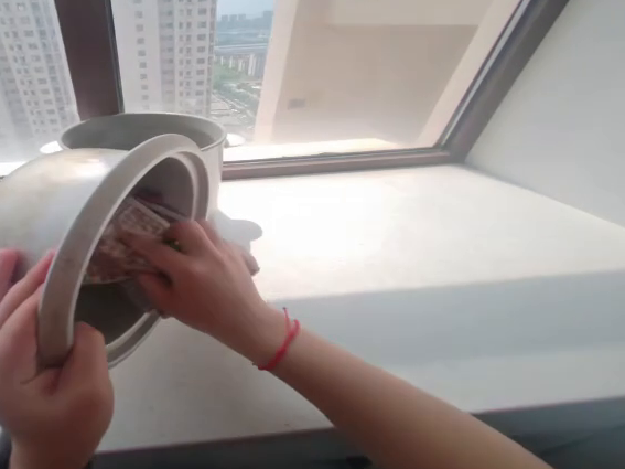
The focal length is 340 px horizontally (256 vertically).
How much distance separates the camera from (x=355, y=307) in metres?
0.480

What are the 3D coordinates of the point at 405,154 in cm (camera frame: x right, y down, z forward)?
(18.5, -23.2, 86.9)

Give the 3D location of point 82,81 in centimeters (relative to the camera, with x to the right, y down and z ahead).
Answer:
(-31.8, -30.4, 39.9)

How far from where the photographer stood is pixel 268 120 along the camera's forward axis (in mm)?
1565

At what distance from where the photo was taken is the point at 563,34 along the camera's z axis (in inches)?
26.77

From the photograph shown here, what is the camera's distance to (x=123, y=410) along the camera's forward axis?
29.6 centimetres

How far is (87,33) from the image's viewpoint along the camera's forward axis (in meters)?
0.353

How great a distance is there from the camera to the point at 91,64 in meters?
0.387

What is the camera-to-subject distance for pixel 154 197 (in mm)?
335

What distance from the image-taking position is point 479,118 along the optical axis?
81.8 centimetres

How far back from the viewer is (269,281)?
0.477 m

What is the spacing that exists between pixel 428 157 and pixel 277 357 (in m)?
0.742

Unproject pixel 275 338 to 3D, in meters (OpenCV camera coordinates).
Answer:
(-0.028, 0.099, 0.283)
